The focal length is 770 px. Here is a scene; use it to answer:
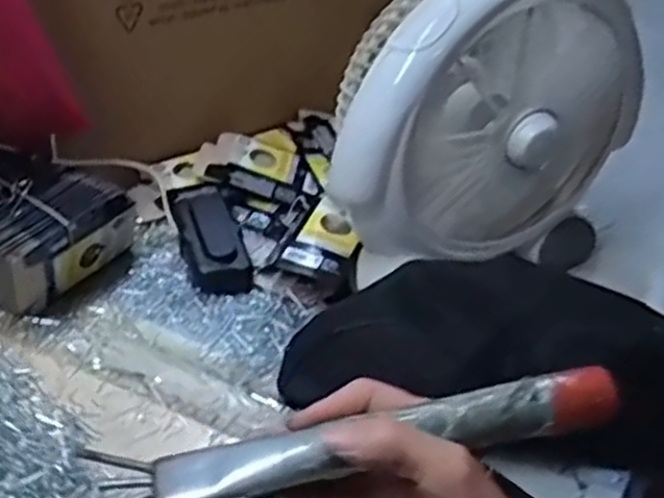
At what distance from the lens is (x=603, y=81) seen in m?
0.657

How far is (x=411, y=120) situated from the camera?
579mm

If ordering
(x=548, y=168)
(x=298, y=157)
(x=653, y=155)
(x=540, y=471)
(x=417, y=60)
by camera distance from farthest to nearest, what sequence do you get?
(x=653, y=155)
(x=298, y=157)
(x=548, y=168)
(x=417, y=60)
(x=540, y=471)

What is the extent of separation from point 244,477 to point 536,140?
35.5 cm

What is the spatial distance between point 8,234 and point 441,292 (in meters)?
0.303

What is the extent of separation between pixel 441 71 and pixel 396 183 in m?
0.080

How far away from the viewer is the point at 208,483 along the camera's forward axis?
0.339 meters

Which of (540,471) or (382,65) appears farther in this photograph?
(382,65)

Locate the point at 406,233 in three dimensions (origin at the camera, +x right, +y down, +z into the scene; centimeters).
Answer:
(5.2, -0.9, 60.8)

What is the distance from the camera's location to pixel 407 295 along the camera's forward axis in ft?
1.726

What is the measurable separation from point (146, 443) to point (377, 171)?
0.248 m

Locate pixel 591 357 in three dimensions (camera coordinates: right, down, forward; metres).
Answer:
(0.148, 0.067, 0.488)

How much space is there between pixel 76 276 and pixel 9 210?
0.225 ft

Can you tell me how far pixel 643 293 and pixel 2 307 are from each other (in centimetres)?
53.7

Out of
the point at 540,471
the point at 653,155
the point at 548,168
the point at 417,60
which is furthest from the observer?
the point at 653,155

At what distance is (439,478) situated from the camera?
338 mm

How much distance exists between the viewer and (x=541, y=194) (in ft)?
2.206

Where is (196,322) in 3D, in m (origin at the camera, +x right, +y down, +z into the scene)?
(-0.103, 0.056, 0.577)

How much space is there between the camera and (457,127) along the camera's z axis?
2.059 ft

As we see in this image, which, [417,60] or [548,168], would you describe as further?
[548,168]

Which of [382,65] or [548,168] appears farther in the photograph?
[548,168]

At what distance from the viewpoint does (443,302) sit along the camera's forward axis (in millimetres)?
520

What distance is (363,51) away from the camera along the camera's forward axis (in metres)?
0.616
